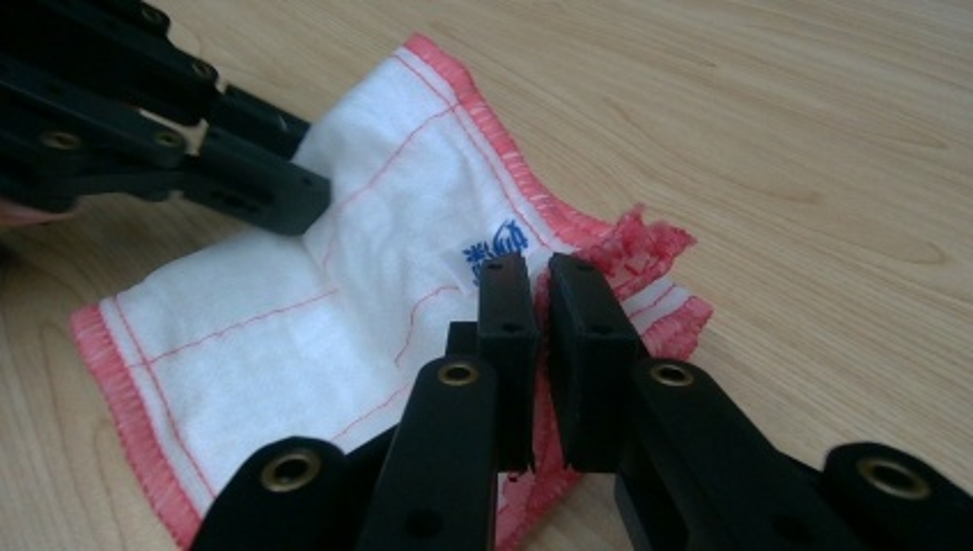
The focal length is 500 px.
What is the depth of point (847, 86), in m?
0.230
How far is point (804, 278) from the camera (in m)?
0.165
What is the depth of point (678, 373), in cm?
7.3
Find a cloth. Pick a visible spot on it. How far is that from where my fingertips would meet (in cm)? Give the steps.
Where the fingertips would meet: pixel (525, 304), depth ≈ 11.2 cm
Cloth: pixel (265, 345), depth ≈ 14.0 cm
Forward = object depth − fingertip depth = 14.0 − 11.2 = 2.8 cm
Right of the fingertips ≈ -7.1 cm
Down from the fingertips ≈ 1.3 cm
Straight-line distance = √(forward² + right² + down²) = √(2.8² + (-7.1)² + 1.3²) = 7.7 cm
